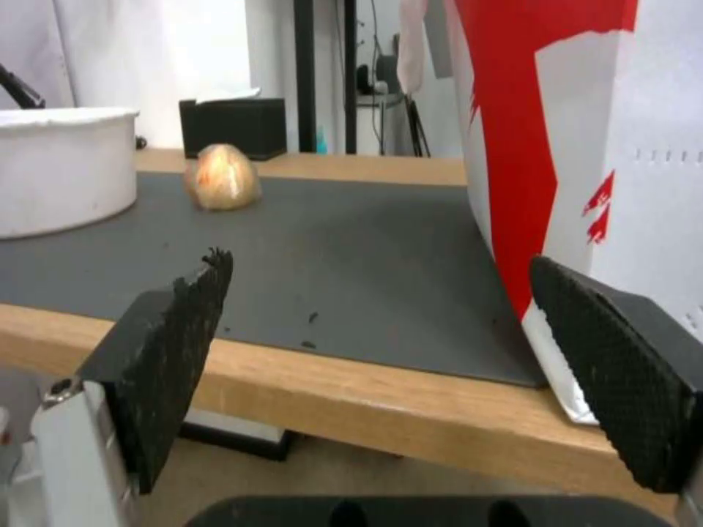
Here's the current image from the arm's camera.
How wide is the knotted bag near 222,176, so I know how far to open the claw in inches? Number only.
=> 3.6
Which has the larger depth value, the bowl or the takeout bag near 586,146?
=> bowl
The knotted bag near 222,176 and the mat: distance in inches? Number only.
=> 7.6
